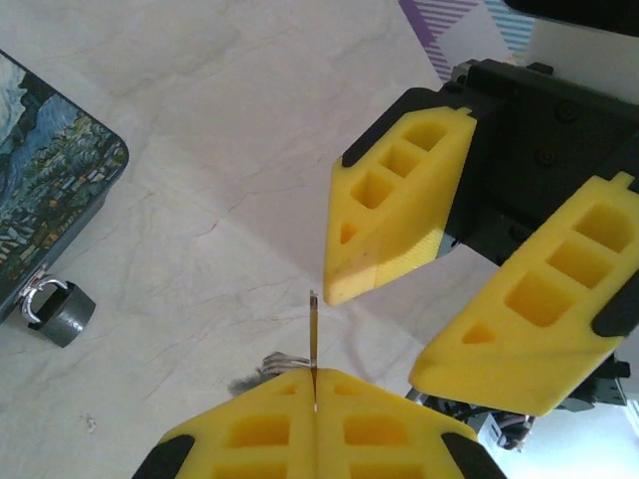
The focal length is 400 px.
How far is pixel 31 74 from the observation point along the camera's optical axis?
0.202m

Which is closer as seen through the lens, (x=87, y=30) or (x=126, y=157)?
(x=126, y=157)

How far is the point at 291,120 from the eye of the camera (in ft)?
1.313

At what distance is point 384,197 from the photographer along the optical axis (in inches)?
4.36

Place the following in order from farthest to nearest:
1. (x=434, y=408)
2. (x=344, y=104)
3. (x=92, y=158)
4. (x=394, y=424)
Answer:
(x=344, y=104) > (x=434, y=408) > (x=92, y=158) > (x=394, y=424)

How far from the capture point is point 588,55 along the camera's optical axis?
0.117 metres

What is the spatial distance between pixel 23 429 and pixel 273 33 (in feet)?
1.313

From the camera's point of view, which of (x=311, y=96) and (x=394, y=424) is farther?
(x=311, y=96)

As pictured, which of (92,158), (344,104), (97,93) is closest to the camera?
(92,158)

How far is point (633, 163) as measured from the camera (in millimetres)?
92

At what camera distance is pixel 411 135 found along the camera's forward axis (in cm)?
11.7

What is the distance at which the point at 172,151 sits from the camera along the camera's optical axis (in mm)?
316

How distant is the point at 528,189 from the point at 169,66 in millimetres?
312

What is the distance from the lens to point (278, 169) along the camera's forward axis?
0.374 m

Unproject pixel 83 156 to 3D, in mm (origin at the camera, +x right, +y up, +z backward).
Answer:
(-125, 44, -206)

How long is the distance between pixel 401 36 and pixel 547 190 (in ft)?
1.705

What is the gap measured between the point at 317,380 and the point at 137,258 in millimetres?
237

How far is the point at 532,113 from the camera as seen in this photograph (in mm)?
119

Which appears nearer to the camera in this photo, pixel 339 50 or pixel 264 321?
pixel 264 321

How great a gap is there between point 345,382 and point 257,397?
0.019 meters

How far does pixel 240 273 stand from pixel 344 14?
0.374 metres

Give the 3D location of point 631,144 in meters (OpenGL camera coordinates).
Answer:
(0.074, 0.023, -0.094)

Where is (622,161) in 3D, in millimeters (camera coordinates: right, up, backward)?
(71, 18, -92)
